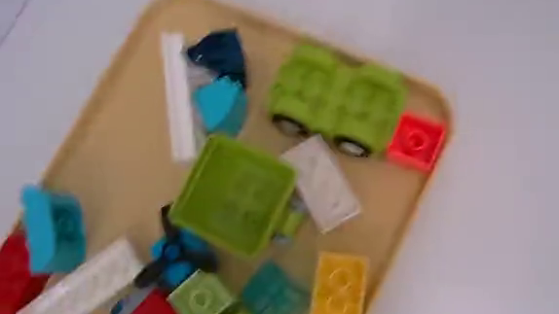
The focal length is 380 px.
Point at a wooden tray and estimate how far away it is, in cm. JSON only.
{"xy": [118, 163], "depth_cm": 30.1}
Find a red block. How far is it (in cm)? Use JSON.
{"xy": [418, 142], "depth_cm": 26.1}
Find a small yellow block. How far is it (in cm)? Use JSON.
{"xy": [340, 291], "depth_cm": 24.5}
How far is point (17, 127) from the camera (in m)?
0.319
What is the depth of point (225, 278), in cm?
27.6
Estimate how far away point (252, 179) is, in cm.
26.2
